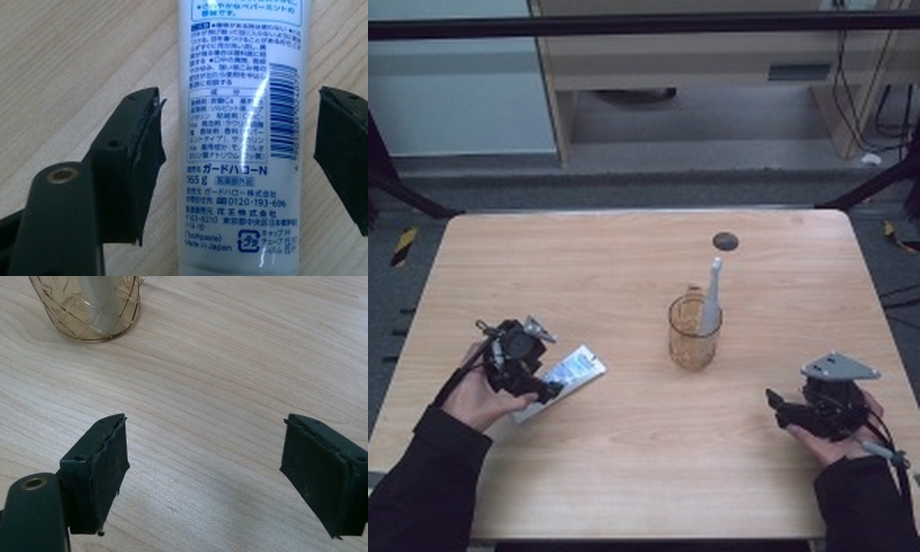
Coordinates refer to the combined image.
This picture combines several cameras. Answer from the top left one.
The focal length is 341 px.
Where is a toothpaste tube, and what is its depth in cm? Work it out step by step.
Location: (241, 101)
Opposite edges: (181, 103), (301, 103)
Apparent size = 301 - 181 = 120 px
Physical size: about 4.2 cm
Depth = focal length * physical size / apparent size = 341 * 4.2 / 120 = 11.9 cm
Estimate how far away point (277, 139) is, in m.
0.110
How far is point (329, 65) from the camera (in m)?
0.143
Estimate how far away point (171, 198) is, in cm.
13.7
